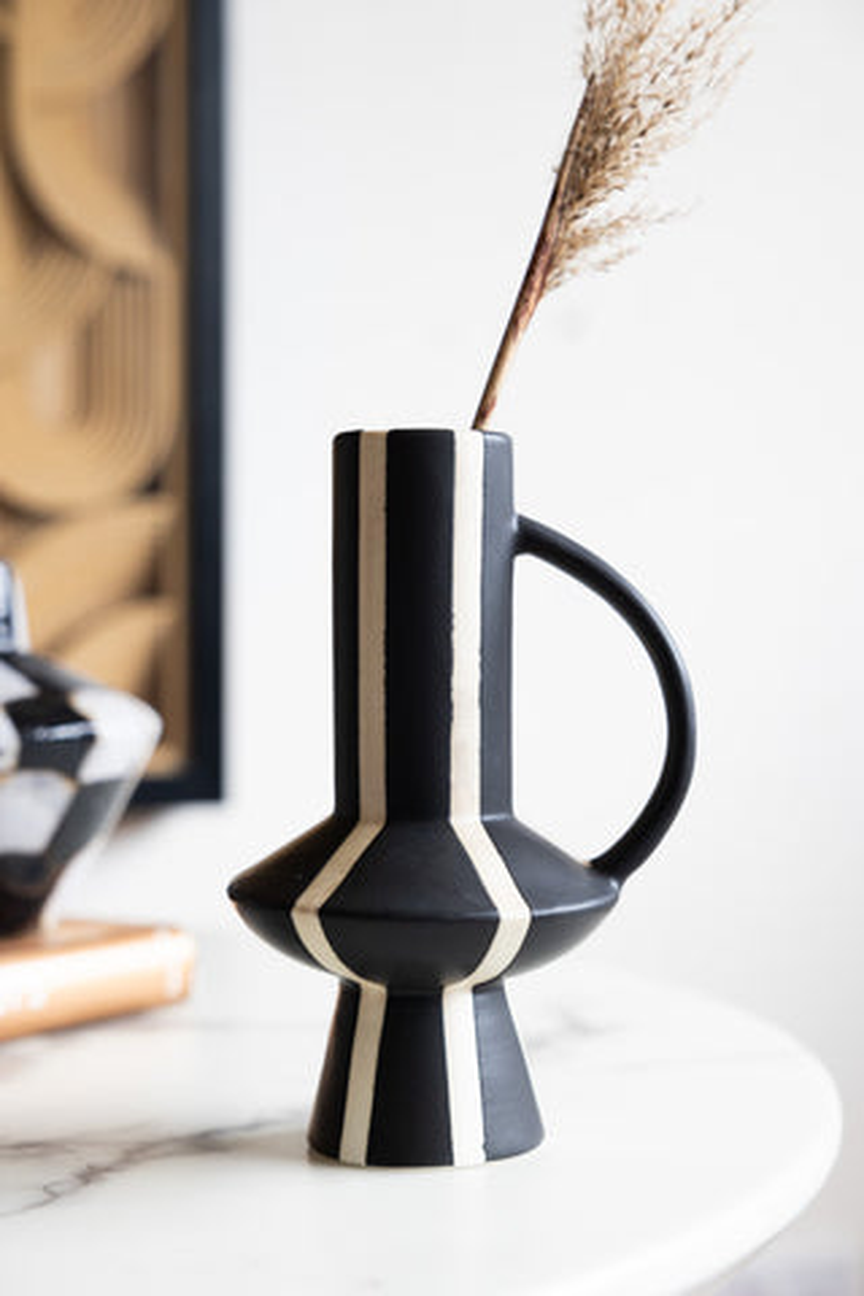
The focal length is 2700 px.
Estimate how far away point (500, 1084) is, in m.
0.958
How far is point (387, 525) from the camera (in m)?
0.947
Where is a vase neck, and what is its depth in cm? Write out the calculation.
Location: (422, 625)
Edges: (422, 430), (422, 816)
Size in pixels = 816 − 430 = 386 px
Actual size ≈ 13.6 cm
Depth = focal length × actual size / size in pixels = 2700 × 13.6 / 386 = 95.1 cm
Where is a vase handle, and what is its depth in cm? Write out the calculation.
Location: (665, 676)
Edges: (573, 541), (668, 830)
Size in pixels = √((668 − 573)² + (830 − 541)²) = 304 px
Actual size ≈ 10.9 cm
Depth = focal length × actual size / size in pixels = 2700 × 10.9 / 304 = 96.8 cm
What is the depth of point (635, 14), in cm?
92.5
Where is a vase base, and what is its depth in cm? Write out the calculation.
Location: (425, 1081)
Edges: (322, 1078), (530, 1081)
Size in pixels = √((530 − 322)² + (1081 − 1078)²) = 208 px
Actual size ≈ 7.3 cm
Depth = focal length × actual size / size in pixels = 2700 × 7.3 / 208 = 94.8 cm
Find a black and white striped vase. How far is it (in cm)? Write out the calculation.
Location: (441, 808)
Edges: (419, 1165), (457, 436)
Size in pixels = √((457 − 419)² + (1165 − 436)²) = 730 px
Actual size ≈ 25.6 cm
Depth = focal length × actual size / size in pixels = 2700 × 25.6 / 730 = 94.7 cm
